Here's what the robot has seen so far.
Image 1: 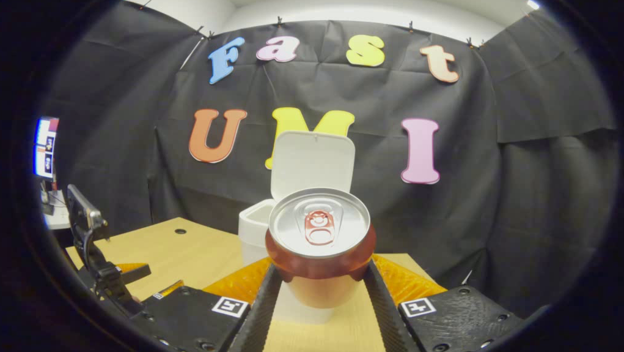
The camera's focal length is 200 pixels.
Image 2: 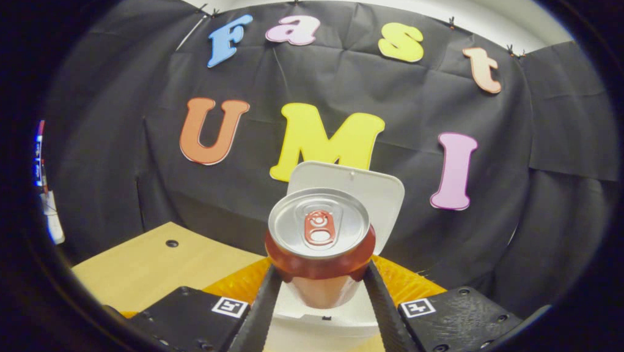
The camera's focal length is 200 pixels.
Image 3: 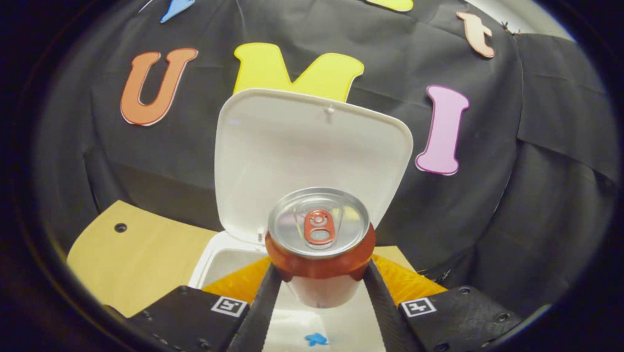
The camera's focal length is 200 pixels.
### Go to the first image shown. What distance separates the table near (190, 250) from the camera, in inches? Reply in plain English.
Relative to the camera, the table near (190, 250) sits at a depth of 22.5 inches.

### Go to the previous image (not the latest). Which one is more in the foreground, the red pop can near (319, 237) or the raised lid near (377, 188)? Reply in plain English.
Depth-wise, of the red pop can near (319, 237) and the raised lid near (377, 188), the nearer is the red pop can.

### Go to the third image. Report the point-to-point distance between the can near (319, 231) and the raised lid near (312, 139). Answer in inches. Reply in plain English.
The 3D distance between the can near (319, 231) and the raised lid near (312, 139) comes to 3.9 inches.

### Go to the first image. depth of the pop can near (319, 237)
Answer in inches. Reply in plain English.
Along the camera's viewing axis, the pop can near (319, 237) is 3.8 inches out.

